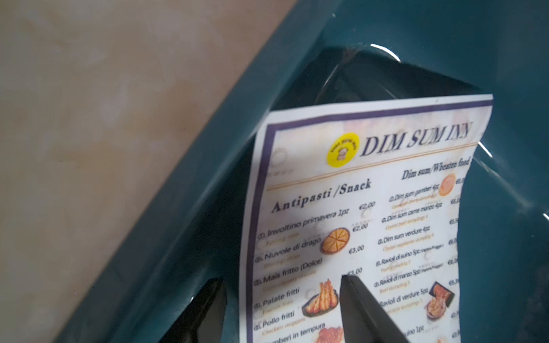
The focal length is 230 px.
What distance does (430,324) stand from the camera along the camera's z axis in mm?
138

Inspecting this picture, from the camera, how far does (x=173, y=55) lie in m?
0.10

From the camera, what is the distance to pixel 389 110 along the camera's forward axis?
0.312ft

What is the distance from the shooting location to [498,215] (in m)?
0.14

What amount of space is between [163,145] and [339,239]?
0.313ft

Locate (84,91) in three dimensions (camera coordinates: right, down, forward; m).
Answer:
(-0.079, -0.031, 0.096)

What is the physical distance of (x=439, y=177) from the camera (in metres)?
0.12

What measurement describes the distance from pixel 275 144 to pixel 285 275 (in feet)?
0.21

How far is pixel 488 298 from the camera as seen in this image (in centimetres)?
14.5

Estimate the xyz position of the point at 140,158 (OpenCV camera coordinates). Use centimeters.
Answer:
(-5.9, -0.6, 10.3)

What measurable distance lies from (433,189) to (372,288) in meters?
0.06

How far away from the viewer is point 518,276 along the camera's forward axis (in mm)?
143

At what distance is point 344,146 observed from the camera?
99mm

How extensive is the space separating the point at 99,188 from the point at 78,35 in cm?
6.0

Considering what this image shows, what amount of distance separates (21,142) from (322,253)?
0.448 feet

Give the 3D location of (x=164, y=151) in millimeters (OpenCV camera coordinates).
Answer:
(-50, -9, 106)

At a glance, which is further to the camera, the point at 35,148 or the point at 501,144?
the point at 501,144

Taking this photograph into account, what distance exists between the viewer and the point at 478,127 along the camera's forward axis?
0.12m

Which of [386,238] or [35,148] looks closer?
[35,148]

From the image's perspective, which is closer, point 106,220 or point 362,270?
point 106,220

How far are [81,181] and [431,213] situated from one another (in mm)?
171
